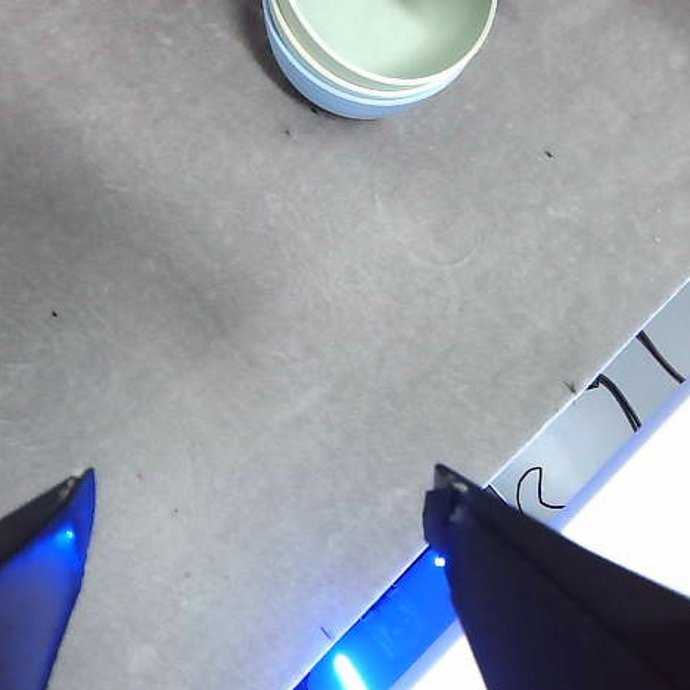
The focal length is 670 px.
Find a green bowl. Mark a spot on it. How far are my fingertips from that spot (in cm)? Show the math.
Where the fingertips would meet: pixel (262, 490), depth: about 13.3 cm
Green bowl: pixel (385, 44), depth: about 45.7 cm
Ahead = object depth - fingertip depth = 45.7 - 13.3 = 32.4 cm
Right of the fingertips: about 8.3 cm
Down from the fingertips: about -23.8 cm
Distance = sqrt(ahead^2 + right^2 + down^2) = sqrt(32.4^2 + 8.3^2 + (-23.8)^2) = 41.0 cm
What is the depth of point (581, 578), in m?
0.075
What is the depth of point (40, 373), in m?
0.398
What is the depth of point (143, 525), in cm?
39.1
